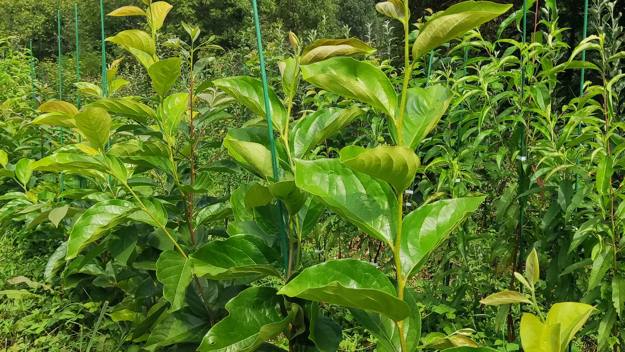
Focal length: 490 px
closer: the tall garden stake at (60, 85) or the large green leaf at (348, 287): the large green leaf
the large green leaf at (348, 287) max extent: 17 centimetres
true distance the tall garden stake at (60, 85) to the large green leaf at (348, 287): 234 centimetres
